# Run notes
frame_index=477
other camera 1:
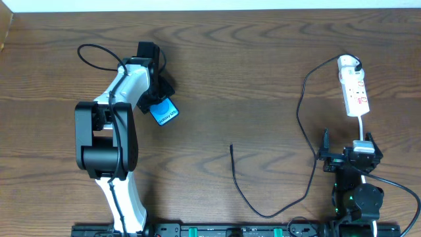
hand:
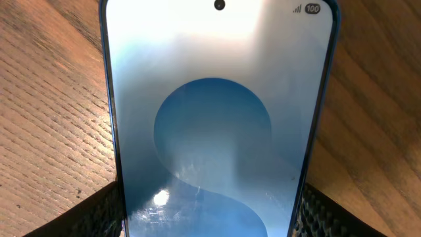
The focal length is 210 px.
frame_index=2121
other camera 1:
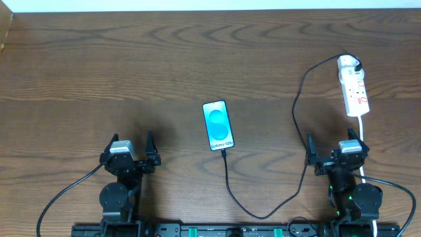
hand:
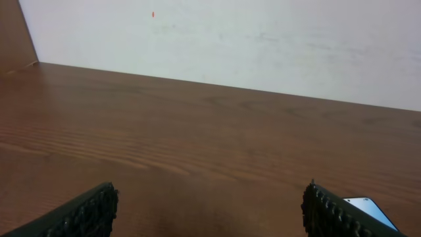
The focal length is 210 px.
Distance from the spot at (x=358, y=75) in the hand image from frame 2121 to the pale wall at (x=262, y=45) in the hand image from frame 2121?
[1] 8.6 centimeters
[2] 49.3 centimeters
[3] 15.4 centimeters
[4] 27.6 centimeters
[4] 27.6 centimeters
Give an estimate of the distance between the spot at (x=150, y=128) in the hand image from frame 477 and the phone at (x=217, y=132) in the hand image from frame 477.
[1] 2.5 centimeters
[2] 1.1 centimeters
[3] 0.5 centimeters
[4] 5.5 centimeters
[1] 2.5 centimeters
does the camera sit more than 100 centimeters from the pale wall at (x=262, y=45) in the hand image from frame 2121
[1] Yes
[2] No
[2] No
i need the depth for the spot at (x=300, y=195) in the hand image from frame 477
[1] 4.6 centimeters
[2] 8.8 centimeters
[2] 8.8 centimeters
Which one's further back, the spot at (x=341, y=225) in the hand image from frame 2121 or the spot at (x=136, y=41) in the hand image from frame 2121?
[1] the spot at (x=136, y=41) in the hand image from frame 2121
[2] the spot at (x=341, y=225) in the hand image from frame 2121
[1] the spot at (x=136, y=41) in the hand image from frame 2121
